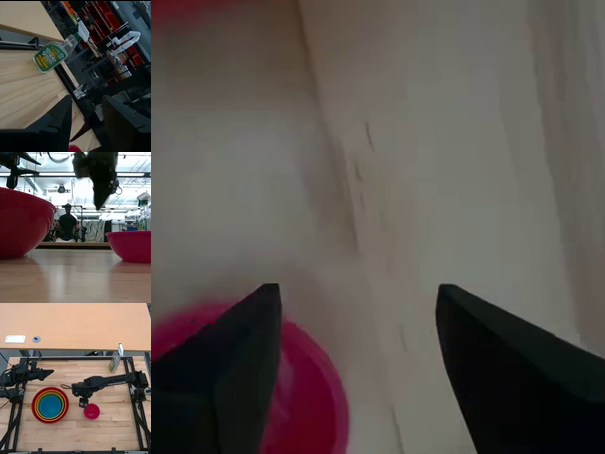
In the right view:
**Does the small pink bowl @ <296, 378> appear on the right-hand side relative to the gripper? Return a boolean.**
False

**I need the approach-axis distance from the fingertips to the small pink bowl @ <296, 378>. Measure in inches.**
3.9

